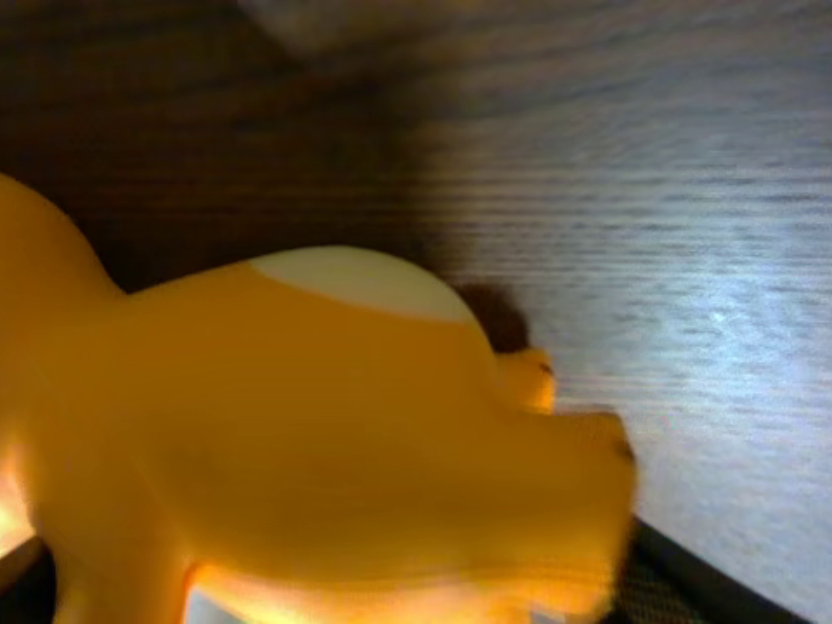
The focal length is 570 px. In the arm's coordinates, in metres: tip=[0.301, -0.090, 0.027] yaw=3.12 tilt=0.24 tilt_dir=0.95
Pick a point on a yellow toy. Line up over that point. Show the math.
Yellow toy: at (257, 432)
Going straight down, the gripper lands at: (372, 362)
Gap right in the picture ≈ -0.010 m
Gap up in the picture ≈ 0.030 m (measured parallel to the ground, though from here the point appears below the landing spot)
Picture right, in the arm's axes = (cos(yaw), sin(yaw)) = (cos(3.12), sin(3.12)) = (-1.000, 0.022)
Picture up, in the arm's axes = (-sin(yaw), cos(yaw)) = (-0.022, -1.000)
Move = gap right × picture right + gap up × picture up = -0.010 × (-1.000, 0.022) + 0.030 × (-0.022, -1.000) = (0.009, -0.030) m
Goal = tip + move = (0.301, -0.090) + (0.009, -0.030) = (0.310, -0.120) m
Distance to move = √(0.009² + (-0.030)²) = 0.031 m
Lined up before the move (within 0.02 m)? 0.031 ≥ 0.02, so no
